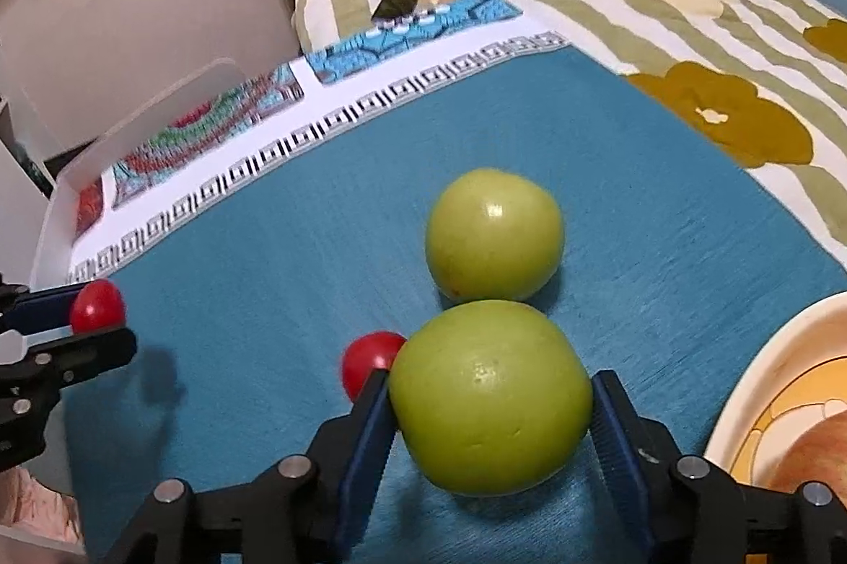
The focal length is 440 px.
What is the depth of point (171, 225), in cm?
23.8
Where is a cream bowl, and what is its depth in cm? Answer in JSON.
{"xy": [814, 325], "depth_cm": 13.2}
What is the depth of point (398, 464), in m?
0.154
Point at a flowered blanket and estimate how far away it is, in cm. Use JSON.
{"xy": [742, 15], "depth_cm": 69.3}
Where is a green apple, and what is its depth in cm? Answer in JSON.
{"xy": [490, 408], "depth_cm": 9.7}
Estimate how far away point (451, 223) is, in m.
0.160
